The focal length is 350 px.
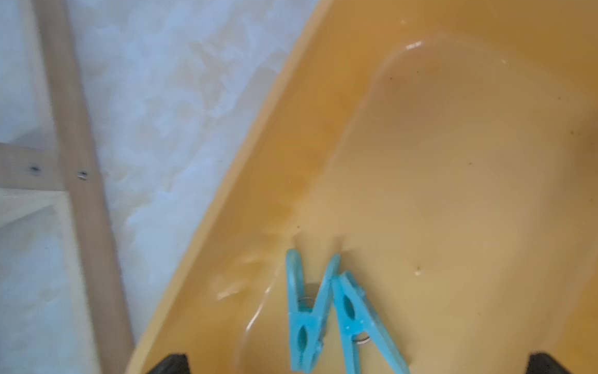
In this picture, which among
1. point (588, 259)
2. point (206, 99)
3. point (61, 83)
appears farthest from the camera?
point (61, 83)

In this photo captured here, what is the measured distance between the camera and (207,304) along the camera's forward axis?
0.167 meters

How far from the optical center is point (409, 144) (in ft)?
0.578

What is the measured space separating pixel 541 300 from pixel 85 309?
24.0 centimetres

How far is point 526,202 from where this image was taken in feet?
0.507

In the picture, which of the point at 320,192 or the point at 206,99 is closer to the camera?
the point at 320,192

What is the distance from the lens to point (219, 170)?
22.0 centimetres

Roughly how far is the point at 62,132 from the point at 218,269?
0.484ft

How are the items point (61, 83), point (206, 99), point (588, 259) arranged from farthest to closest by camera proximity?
point (61, 83) > point (206, 99) > point (588, 259)

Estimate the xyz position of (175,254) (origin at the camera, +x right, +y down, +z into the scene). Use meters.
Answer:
(-0.072, 0.038, 0.225)

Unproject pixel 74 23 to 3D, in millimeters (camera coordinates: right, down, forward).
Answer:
(-152, -106, 269)

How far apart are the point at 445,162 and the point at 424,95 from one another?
0.114 feet

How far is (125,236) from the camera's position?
0.238 m

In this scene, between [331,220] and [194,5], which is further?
[194,5]

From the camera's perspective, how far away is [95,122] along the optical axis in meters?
0.254

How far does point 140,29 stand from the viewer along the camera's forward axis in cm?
24.9

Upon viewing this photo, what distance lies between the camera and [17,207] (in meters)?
0.238

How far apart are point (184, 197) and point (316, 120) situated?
10.1 centimetres

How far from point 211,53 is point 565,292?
0.233 m

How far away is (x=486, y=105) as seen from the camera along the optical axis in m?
0.164

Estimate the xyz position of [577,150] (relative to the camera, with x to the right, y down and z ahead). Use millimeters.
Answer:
(135, -17, 148)

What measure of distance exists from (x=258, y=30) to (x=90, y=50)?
122 millimetres

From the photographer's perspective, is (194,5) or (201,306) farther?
(194,5)
